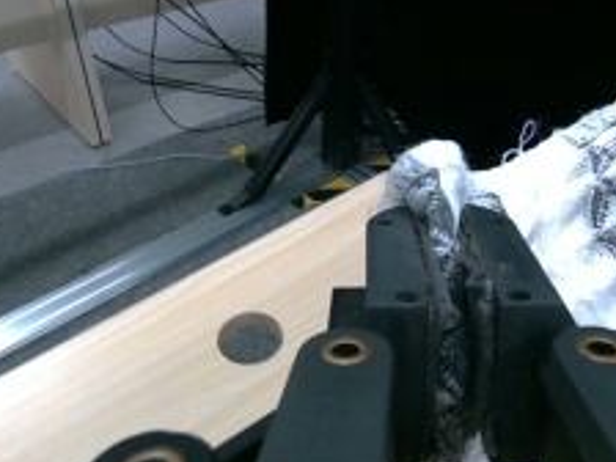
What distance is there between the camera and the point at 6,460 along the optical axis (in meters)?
0.407

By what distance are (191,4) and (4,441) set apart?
1488 millimetres

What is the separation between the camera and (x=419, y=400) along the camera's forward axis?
0.078 m

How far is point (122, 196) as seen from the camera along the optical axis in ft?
5.233

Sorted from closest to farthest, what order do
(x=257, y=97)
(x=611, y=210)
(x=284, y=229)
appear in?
(x=611, y=210)
(x=284, y=229)
(x=257, y=97)

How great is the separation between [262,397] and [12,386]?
173 mm

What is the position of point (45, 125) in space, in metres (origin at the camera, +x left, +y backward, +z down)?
(0.746, -1.824, -0.307)

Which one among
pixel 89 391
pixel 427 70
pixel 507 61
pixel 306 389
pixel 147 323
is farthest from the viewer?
pixel 427 70

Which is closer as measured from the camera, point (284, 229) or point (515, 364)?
point (515, 364)

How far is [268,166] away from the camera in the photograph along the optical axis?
1.508m

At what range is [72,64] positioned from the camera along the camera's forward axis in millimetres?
1588

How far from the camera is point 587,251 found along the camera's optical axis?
0.124m

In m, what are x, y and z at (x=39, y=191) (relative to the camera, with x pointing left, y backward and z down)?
(0.669, -1.610, -0.103)

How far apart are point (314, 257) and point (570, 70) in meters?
0.729

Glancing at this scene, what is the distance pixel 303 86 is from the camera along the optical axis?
1530 millimetres

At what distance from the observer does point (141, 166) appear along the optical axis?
1.692 meters

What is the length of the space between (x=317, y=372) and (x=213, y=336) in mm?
420

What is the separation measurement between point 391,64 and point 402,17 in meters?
0.129

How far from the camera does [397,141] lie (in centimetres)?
150.5

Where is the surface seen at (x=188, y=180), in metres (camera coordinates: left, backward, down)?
(0.311, -1.647, -0.137)

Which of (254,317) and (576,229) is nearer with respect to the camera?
(576,229)

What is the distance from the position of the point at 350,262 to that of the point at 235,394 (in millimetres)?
158
